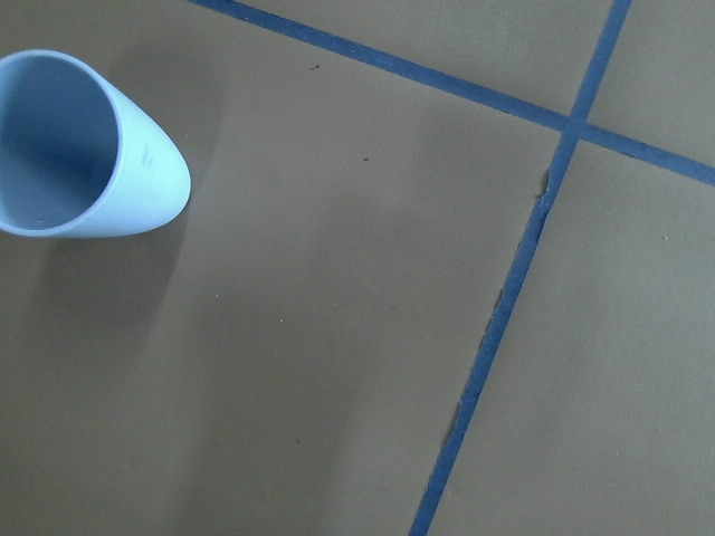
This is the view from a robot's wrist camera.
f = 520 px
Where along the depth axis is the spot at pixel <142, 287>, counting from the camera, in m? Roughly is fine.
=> 0.32 m
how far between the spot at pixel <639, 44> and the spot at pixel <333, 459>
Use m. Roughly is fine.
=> 0.31 m
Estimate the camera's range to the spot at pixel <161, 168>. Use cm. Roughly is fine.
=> 26 cm
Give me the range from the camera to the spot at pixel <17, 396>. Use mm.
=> 324 mm
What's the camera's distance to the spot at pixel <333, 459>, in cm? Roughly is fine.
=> 31 cm
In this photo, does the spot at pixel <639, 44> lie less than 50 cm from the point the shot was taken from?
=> yes
